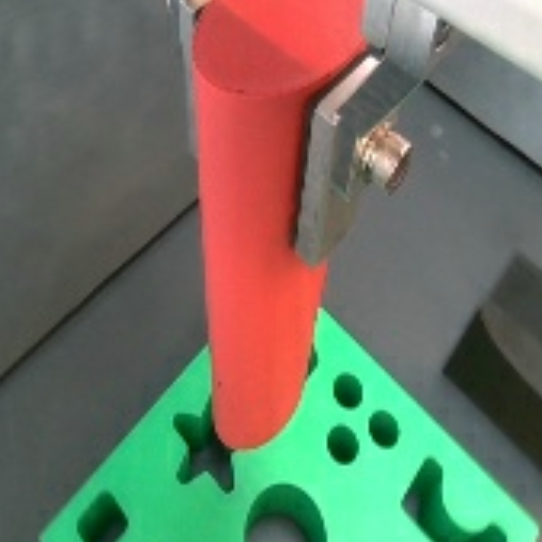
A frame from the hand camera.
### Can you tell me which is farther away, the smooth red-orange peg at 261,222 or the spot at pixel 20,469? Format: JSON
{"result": "spot at pixel 20,469"}

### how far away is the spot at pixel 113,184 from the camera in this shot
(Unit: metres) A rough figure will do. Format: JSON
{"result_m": 0.44}

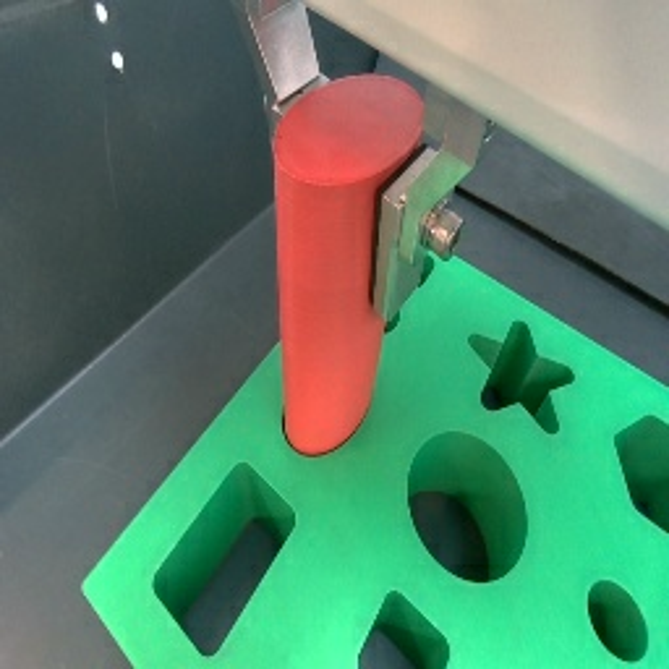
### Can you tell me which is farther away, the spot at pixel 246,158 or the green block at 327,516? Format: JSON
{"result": "spot at pixel 246,158"}

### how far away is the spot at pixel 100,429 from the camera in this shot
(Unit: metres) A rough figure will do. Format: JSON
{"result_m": 0.24}

